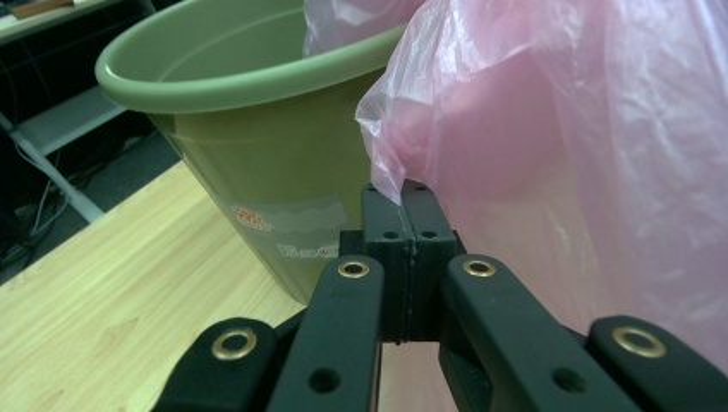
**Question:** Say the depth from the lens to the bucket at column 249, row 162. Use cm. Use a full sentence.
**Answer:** Measured from the camera, the bucket at column 249, row 162 is 17.4 cm away.

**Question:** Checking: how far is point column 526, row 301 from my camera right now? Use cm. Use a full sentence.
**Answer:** From where the picture was taken, point column 526, row 301 is about 6.6 cm away.

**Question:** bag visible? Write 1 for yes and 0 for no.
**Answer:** 1

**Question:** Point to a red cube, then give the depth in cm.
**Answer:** I can't spot any red cube.

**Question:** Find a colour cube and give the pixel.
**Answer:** I don't see any colour cube in this image.

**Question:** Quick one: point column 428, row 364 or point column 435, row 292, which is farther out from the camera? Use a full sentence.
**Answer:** Given point column 435, row 292 and point column 428, row 364, the farther one from the lens is point column 428, row 364.

